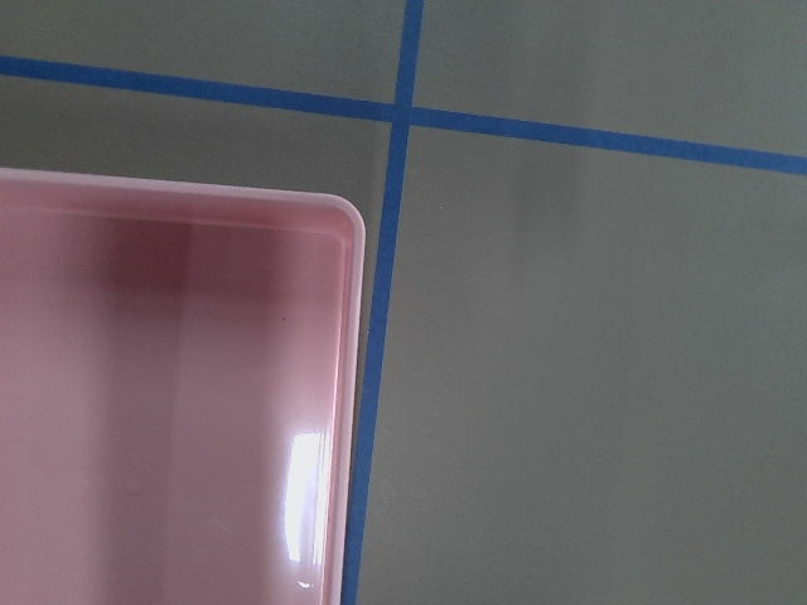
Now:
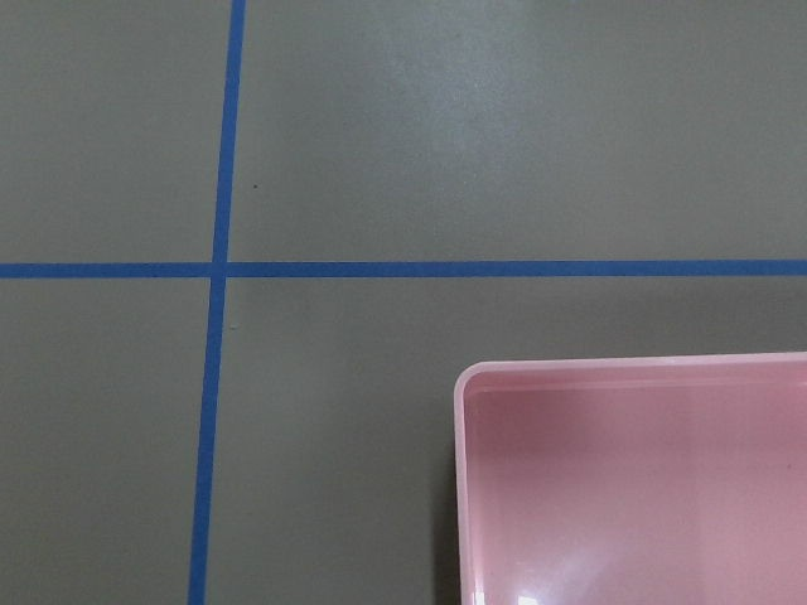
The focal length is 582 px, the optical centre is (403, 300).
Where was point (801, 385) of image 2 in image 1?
[318, 236]
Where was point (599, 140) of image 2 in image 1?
out of view
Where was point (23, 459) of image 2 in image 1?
out of view
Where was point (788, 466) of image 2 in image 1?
[286, 318]
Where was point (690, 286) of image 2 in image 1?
[222, 113]
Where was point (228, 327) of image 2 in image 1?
out of view
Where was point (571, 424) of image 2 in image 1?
[60, 251]
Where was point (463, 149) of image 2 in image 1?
out of view
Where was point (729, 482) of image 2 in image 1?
[221, 327]
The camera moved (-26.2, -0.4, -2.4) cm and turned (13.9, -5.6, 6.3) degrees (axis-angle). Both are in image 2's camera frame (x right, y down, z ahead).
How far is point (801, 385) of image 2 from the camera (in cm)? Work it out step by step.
Same point in image 1: (318, 236)
Lens distortion: small
Corrected for the turn = (318, 236) rotated by (-13.9, 5.6, -6.3) degrees = (377, 384)
Disparity in x = 377 - 801 = -424 px
Pixels from centre = 377 - 403 = -26 px
Depth = (focal length · move right - pixels from centre · move ahead) / disparity = (582 · (-26.2) - (-26) · (-2.4)) / (-424) = (-15248.4 - 62.4) / (-424) = -15310.8 / (-424) = 36.1 cm
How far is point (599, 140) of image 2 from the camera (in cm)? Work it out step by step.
Same point in image 1: out of view, so can't triangulate
Depth by eye ≈ 39.9 cm
